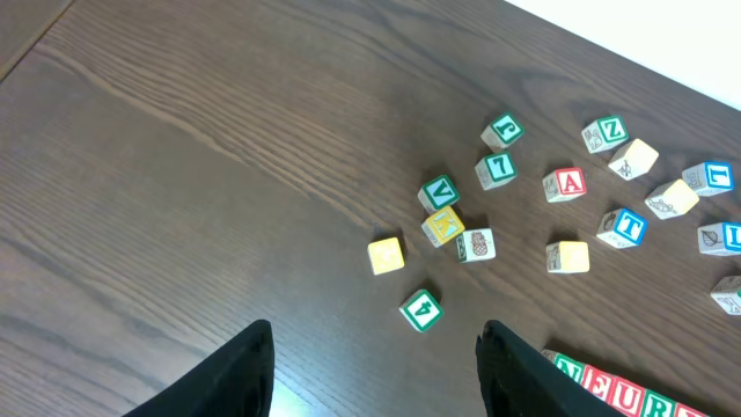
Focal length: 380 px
Give the distance from the end effector fingertips to the block near [673, 198]. I need it in centimetres.
The block near [673, 198] is 45 cm away.

how far forward along the gripper's pointing direction is the yellow cube near [384, 249] relative to the finger tips
I need it in centimetres.
I'd say 25 cm.

Does the end effector have to travel left to line up with the yellow cube near [384, 249]?
Nope.

